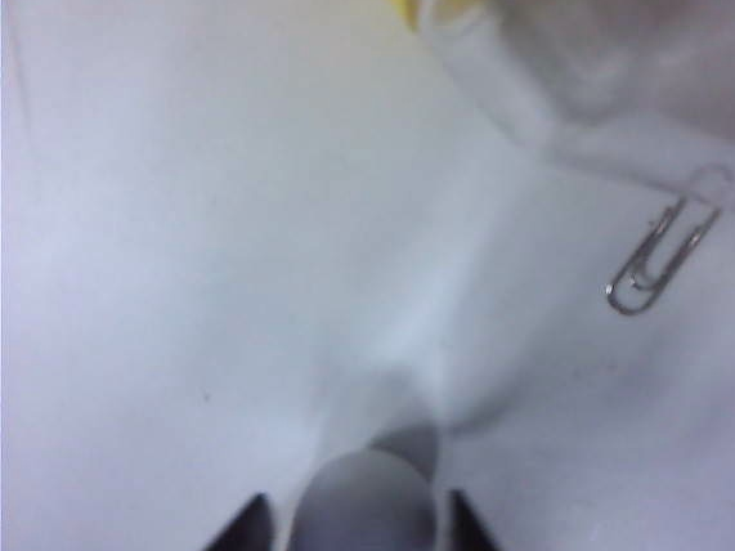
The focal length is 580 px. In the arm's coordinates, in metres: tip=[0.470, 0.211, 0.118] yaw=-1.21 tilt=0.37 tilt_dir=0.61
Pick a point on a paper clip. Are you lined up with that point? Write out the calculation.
Paper clip: pixel (660, 261)
Spot straight below the gripper: (364, 498)
Offset right in the image: about 0.050 m
Offset up in the image: about 0.037 m
Image right, in the arm's axes = (cos(yaw), sin(yaw)) = (cos(-1.21), sin(-1.21)) = (0.353, -0.936)
Image up, in the arm's axes = (-sin(yaw), cos(yaw)) = (0.936, 0.353)
Move = offset right * image right + offset up * image up = 0.050 * (0.353, -0.936) + 0.037 * (0.936, 0.353) = (0.052, -0.034) m
Goal = tip + move = (0.470, 0.211) + (0.052, -0.034) = (0.522, 0.177) m
Length of the move = sqrt(0.052^2 + (-0.034)^2) = 0.062 m
Lined up (within 0.02 m)? 0.062 >= 0.02, so no
